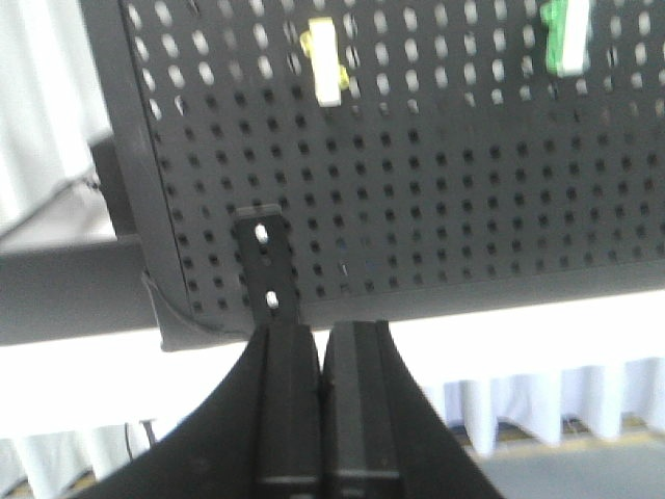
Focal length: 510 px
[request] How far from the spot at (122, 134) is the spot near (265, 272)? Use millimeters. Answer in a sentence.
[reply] The spot at (122, 134) lies at a distance from the spot near (265, 272) of about 114 mm.
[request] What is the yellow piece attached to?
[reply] the black perforated panel
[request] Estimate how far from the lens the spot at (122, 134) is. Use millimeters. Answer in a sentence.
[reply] The distance from the camera to the spot at (122, 134) is 284 mm.
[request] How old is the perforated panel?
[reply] I can't tell the panel's age from the photo.
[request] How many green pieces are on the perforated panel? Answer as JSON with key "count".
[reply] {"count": 1}
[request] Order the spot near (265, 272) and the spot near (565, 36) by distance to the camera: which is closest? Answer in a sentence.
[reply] Between the spot near (265, 272) and the spot near (565, 36), the one that comes first in depth is the spot near (565, 36).
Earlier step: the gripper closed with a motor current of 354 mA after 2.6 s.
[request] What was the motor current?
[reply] 354 mA
